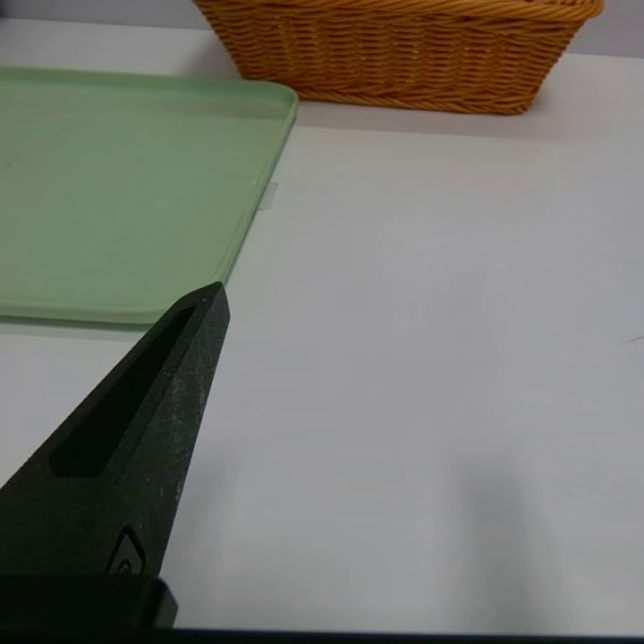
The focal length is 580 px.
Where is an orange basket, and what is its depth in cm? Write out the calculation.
Position in the image: (422, 55)
Endpoints: (232, 57), (558, 57)
Apparent size = 558 − 232 = 326 px
Actual size ≈ 23.9 cm
Depth = focal length × actual size / apparent size = 580 × 23.9 / 326 = 42.5 cm
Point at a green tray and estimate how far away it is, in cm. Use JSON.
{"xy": [40, 193], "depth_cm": 33.8}
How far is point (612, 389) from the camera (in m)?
0.250
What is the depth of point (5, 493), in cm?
6.9
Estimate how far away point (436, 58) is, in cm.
41.4
